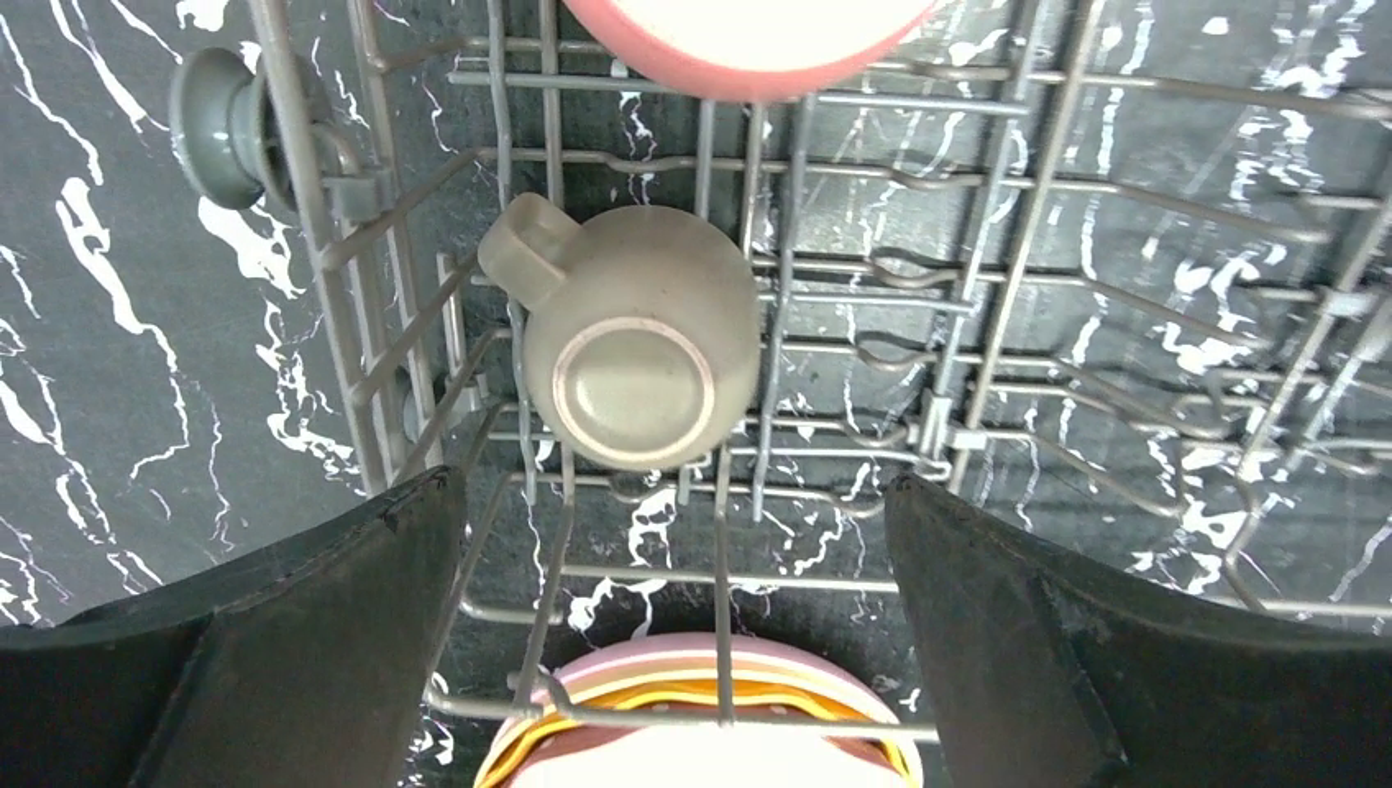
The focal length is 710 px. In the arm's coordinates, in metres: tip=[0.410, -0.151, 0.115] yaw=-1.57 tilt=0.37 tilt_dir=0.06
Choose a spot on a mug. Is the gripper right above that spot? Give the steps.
Mug: at (631, 283)
Spot straight below the gripper: (676, 415)
Gap right in the image ~ -0.011 m
Gap up in the image ~ 0.030 m
Image right, in the arm's axes = (cos(yaw), sin(yaw)) = (cos(-1.57), sin(-1.57)) = (0.001, -1.000)
Image up, in the arm's axes = (-sin(yaw), cos(yaw)) = (1.000, 0.001)
Move = gap right * image right + gap up * image up = -0.011 * (0.001, -1.000) + 0.030 * (1.000, 0.001) = (0.030, 0.011) m
New position = tip + move = (0.410, -0.151) + (0.030, 0.011) = (0.440, -0.140) m
Distance to move = sqrt(0.030**2 + 0.011**2) = 0.032 m
Lined up (within 0.02 m)? 0.032 >= 0.02, so no
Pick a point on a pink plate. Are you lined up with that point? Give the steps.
Pink plate: at (732, 50)
Spot straight below the gripper: (676, 415)
Gap right in the image ~ 0.009 m
Gap up in the image ~ 0.083 m
Image right, in the arm's axes = (cos(yaw), sin(yaw)) = (cos(-1.57), sin(-1.57)) = (0.001, -1.000)
Image up, in the arm's axes = (-sin(yaw), cos(yaw)) = (1.000, 0.001)
Move = gap right * image right + gap up * image up = 0.009 * (0.001, -1.000) + 0.083 * (1.000, 0.001) = (0.083, -0.009) m
New position = tip + move = (0.410, -0.151) + (0.083, -0.009) = (0.493, -0.160) m
Distance to move = sqrt(0.083**2 + (-0.009)**2) = 0.083 m
Lined up (within 0.02 m)? 0.083 >= 0.02, so no
